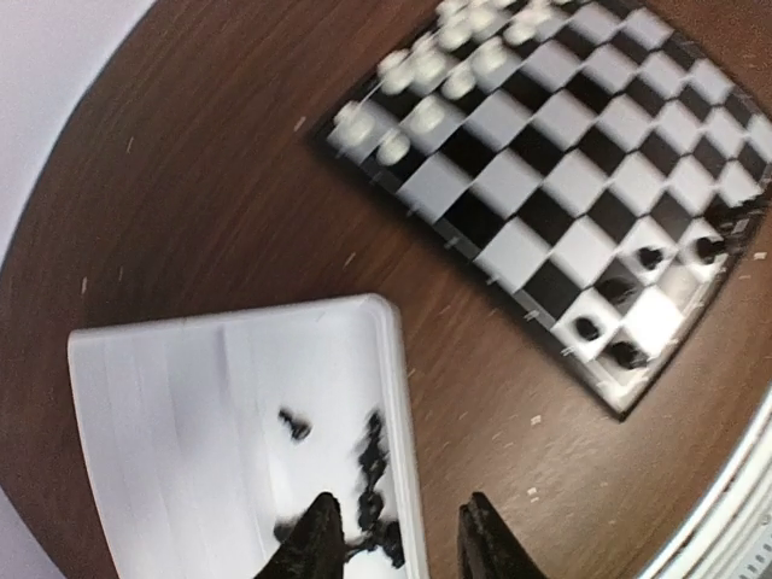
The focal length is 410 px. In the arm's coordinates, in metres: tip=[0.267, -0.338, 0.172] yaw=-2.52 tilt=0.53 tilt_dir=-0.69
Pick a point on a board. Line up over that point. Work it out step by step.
Board: at (574, 150)
Spot straight below the gripper: (438, 404)
Gap right in the picture ≈ 0.091 m
Gap up in the picture ≈ 0.162 m
Picture right, in the arm's axes = (cos(yaw), sin(yaw)) = (cos(-2.52), sin(-2.52)) = (-0.813, -0.582)
Picture up, in the arm's axes = (-sin(yaw), cos(yaw)) = (0.582, -0.813)
Move = gap right × picture right + gap up × picture up = 0.091 × (-0.813, -0.582) + 0.162 × (0.582, -0.813) = (0.020, -0.185) m
Goal = tip + move = (0.267, -0.338) + (0.020, -0.185) = (0.287, -0.523) m
Length of the move = √(0.020² + (-0.185)²) = 0.186 m
Already lined up (within 0.02 m)? 0.186 ≥ 0.02, so no
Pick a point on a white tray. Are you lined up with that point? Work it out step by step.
White tray: at (197, 467)
Spot straight below the gripper: (438, 404)
Gap right in the picture ≈ -0.184 m
Gap up in the picture ≈ -0.063 m
Picture right, in the arm's axes = (cos(yaw), sin(yaw)) = (cos(-2.52), sin(-2.52)) = (-0.813, -0.582)
Picture up, in the arm's axes = (-sin(yaw), cos(yaw)) = (0.582, -0.813)
Move = gap right × picture right + gap up × picture up = -0.184 × (-0.813, -0.582) + (-0.063) × (0.582, -0.813) = (0.113, 0.158) m
Goal = tip + move = (0.267, -0.338) + (0.113, 0.158) = (0.380, -0.180) m
Length of the move = √(0.113² + 0.158²) = 0.194 m
Lined up (within 0.02 m)? 0.194 ≥ 0.02, so no
